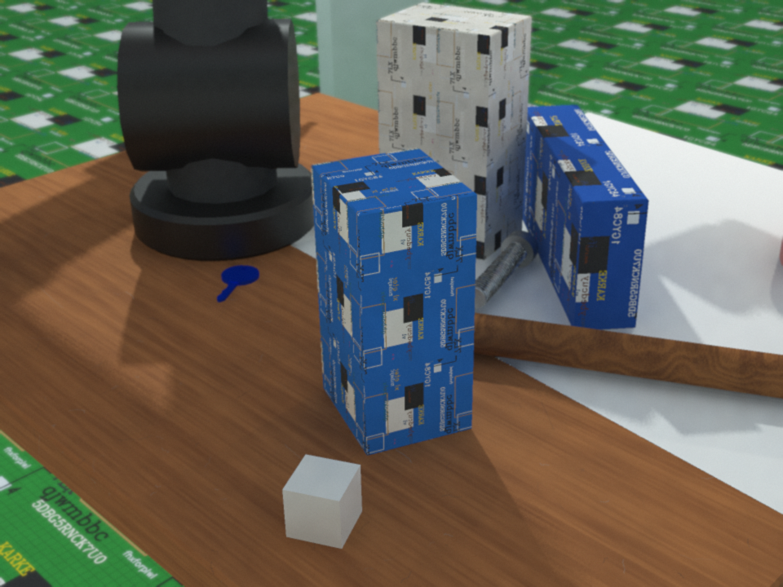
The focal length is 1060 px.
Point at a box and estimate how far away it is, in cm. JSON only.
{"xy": [395, 296], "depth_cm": 52.7}
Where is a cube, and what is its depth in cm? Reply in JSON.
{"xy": [322, 500], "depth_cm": 49.1}
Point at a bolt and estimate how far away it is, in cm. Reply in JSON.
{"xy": [505, 265], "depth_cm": 72.2}
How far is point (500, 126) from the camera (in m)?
0.738
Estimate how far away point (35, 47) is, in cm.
410.5
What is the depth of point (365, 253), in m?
0.510
